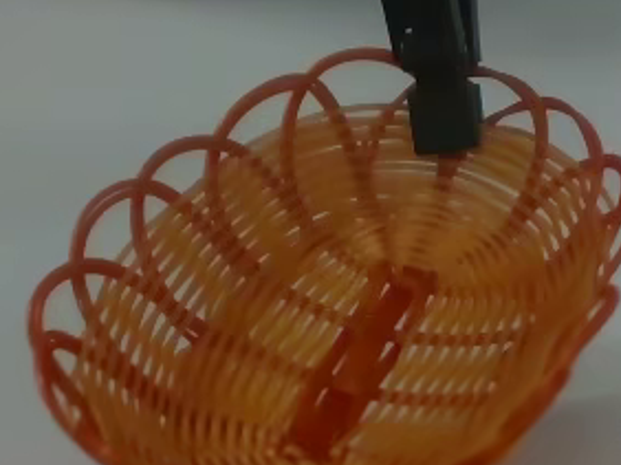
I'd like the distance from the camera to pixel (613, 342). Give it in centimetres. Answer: 43.5 centimetres
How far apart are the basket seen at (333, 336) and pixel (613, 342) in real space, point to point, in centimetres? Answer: 11.6 centimetres
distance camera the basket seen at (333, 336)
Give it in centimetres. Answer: 36.6 centimetres
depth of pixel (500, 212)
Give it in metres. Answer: 0.374 metres
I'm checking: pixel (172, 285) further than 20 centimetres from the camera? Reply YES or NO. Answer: YES
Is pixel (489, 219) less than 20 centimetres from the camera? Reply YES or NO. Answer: NO
